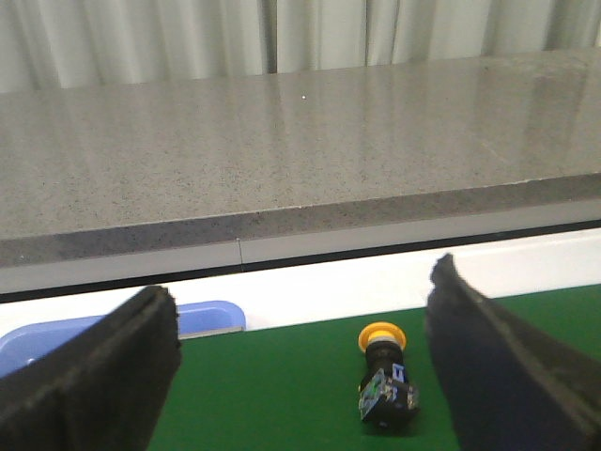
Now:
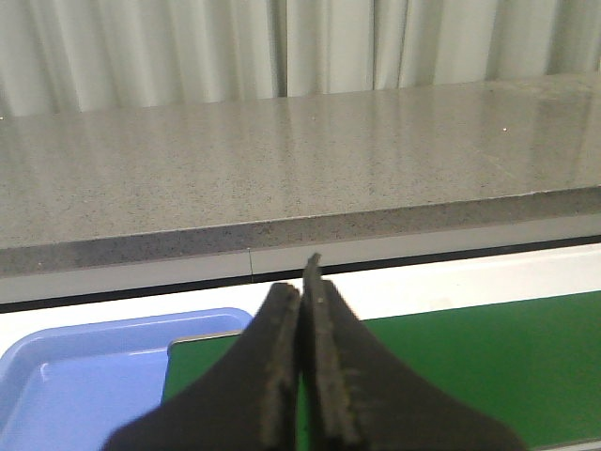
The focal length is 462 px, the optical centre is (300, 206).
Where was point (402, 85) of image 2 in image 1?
[395, 61]
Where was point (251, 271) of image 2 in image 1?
[241, 260]
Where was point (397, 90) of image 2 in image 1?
[390, 67]
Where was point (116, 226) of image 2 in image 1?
[101, 217]
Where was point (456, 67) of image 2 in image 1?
[451, 42]
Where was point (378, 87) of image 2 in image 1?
[371, 63]
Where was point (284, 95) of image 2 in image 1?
[273, 71]
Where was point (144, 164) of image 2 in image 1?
[128, 148]
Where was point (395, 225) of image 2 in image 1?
[387, 214]
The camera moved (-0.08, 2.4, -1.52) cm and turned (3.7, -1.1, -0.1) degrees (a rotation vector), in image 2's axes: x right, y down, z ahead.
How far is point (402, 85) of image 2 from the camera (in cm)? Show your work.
In image 1: (395, 61)
Lens distortion: small
With the camera's turn undone = (395, 61) rotated by (-3.7, 1.1, 0.1) degrees = (403, 93)
Parallax in y = 93 - 85 = 8 px, too small to triangulate
Depth by eye ≈ 116.3 cm
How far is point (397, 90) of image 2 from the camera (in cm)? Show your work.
In image 1: (390, 67)
Lens distortion: small
With the camera's turn undone = (390, 67) rotated by (-3.7, 1.1, 0.1) degrees = (398, 99)
Parallax in y = 99 - 90 = 9 px, too small to triangulate
Depth by eye ≈ 113.3 cm
